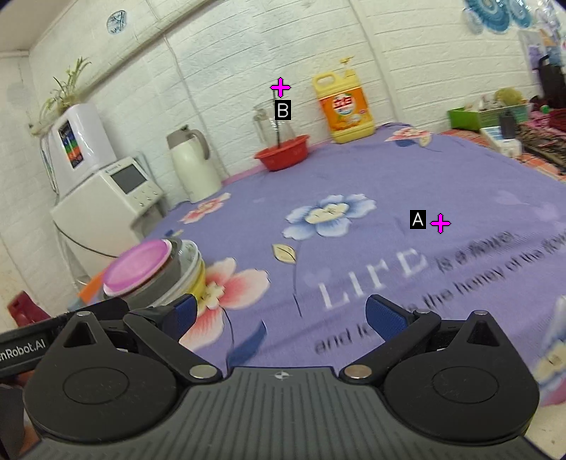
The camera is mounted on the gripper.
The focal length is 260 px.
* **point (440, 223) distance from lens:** 24.9cm
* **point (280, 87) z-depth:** 81.2cm
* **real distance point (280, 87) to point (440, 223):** 76.2cm
